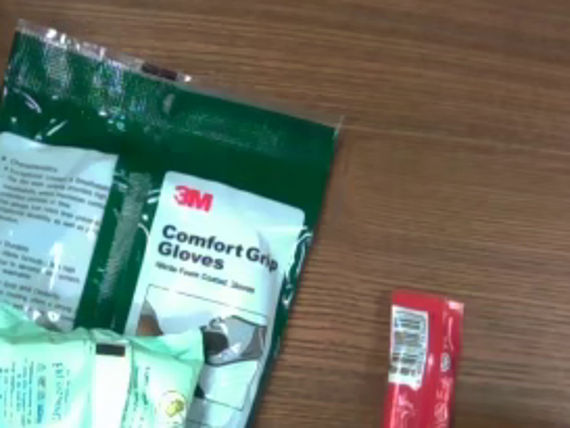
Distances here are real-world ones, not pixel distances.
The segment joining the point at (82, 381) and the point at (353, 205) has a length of five inches.
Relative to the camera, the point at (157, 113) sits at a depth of eleven inches.
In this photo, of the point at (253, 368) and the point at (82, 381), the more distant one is the point at (253, 368).
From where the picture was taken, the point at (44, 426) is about nine inches away.
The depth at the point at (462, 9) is thirteen inches.
